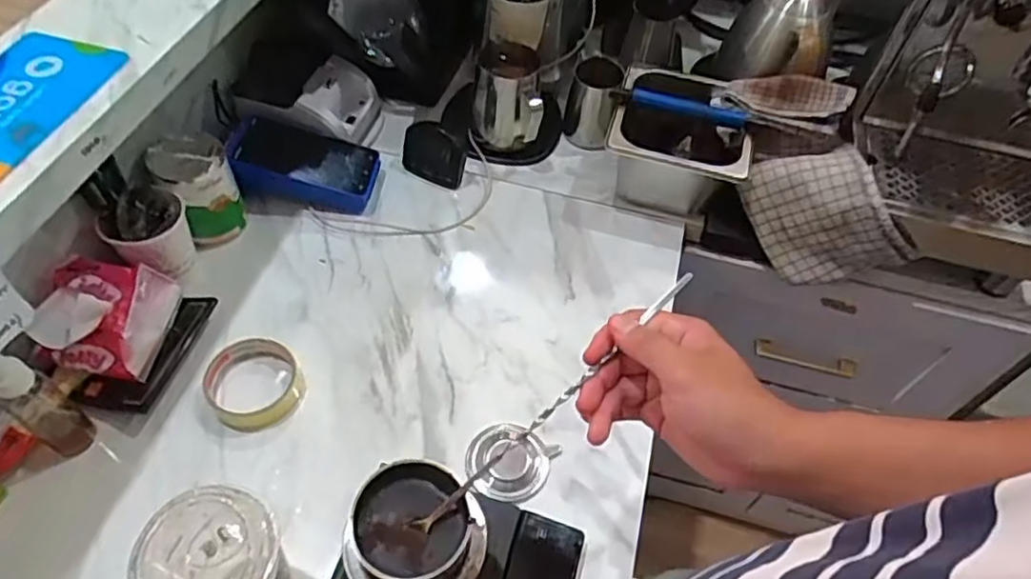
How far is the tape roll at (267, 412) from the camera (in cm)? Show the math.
Edge pixels: (202, 384), (306, 384)
Physical size ≈ 9.8 cm
Size in the image = 306 - 202 = 104 px
Focal length ≈ 670 px
Distance = focal length × physical size / size in the image = 670 × 9.8 / 104 = 63.1 cm
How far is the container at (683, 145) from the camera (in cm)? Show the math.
Edge pixels: (680, 72), (680, 217)
Physical size ≈ 17.5 cm
Size in the image = 217 - 72 = 145 px
Distance = focal length × physical size / size in the image = 670 × 17.5 / 145 = 80.9 cm
